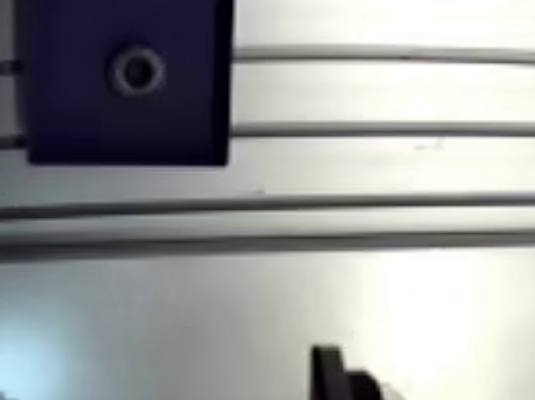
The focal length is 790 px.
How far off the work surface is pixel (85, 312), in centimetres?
0.0
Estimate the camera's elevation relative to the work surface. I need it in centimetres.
49.2
